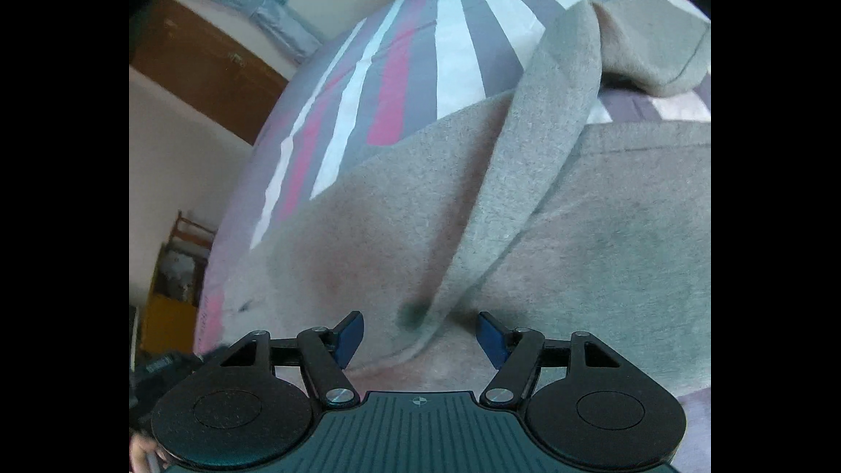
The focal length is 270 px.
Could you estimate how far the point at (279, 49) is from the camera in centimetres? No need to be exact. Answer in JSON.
{"value_cm": 116}
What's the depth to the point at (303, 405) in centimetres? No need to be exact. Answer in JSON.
{"value_cm": 5}
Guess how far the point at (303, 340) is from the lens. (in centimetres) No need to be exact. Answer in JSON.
{"value_cm": 8}
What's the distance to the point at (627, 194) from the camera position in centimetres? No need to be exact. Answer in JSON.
{"value_cm": 12}
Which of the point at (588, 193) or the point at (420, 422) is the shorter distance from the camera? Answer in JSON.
{"value": "point at (420, 422)"}
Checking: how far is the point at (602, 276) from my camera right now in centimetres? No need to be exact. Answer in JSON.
{"value_cm": 12}
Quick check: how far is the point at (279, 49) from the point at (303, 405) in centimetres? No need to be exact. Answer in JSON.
{"value_cm": 192}
